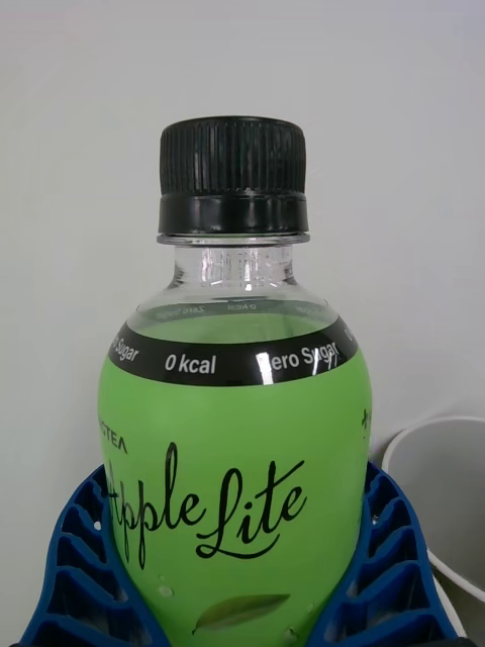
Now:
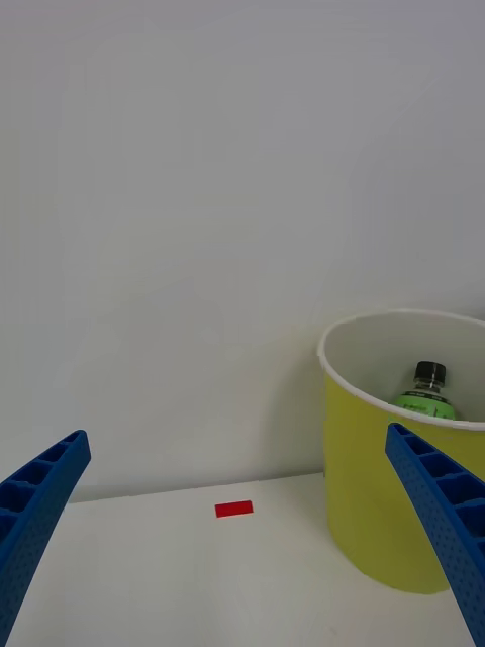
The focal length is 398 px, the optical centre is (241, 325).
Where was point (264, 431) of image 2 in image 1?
out of view
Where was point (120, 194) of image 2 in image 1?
out of view
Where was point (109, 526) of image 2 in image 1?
out of view
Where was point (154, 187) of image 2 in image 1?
out of view
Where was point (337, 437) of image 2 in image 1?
out of view
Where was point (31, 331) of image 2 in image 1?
out of view
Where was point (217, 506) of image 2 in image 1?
out of view
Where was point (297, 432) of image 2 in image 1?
out of view
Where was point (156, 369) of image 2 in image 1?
out of view
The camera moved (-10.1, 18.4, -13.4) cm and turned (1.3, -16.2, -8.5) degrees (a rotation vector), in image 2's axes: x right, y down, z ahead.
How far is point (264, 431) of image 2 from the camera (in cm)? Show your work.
Same point in image 1: out of view, so can't triangulate
Depth ≈ 51.0 cm
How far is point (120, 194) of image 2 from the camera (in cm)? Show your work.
Same point in image 1: out of view, so can't triangulate
Depth ≈ 37.6 cm
